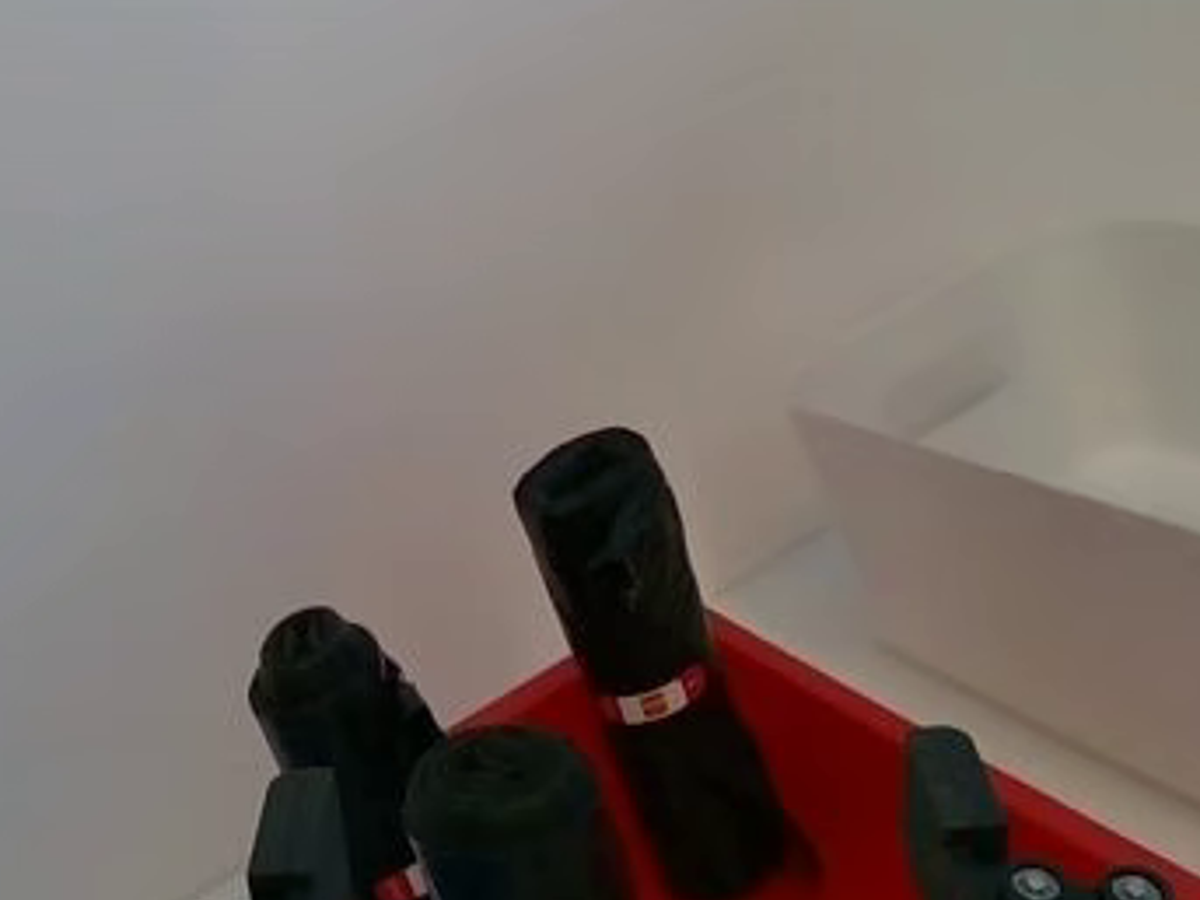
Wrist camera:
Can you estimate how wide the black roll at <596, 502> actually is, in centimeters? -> Maybe 3.8 centimeters.
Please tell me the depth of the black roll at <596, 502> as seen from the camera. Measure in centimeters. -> Approximately 39.3 centimeters.
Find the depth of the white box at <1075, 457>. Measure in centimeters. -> It's about 62.6 centimeters away.
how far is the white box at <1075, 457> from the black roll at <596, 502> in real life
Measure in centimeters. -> That's roughly 32.3 centimeters.
